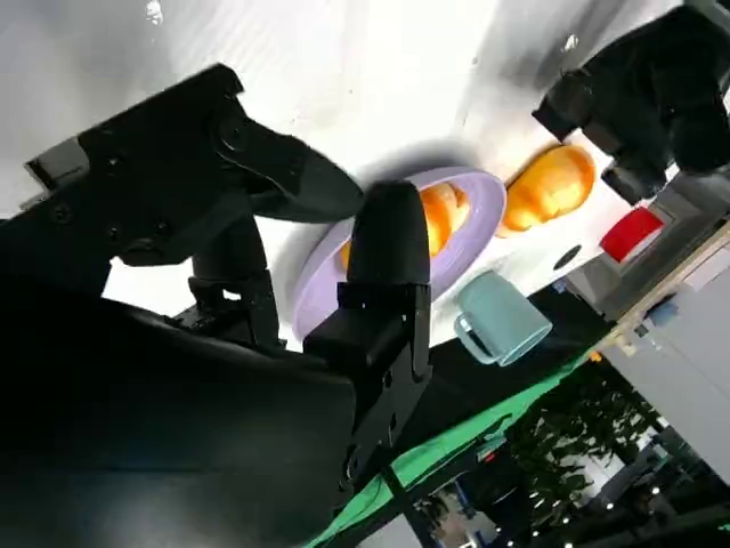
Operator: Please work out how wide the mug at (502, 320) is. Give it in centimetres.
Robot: about 11.1 centimetres
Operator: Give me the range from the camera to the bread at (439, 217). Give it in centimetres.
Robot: about 28.2 centimetres
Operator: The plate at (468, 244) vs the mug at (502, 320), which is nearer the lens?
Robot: the plate
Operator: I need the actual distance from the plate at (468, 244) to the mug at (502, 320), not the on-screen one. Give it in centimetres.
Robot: about 14.7 centimetres
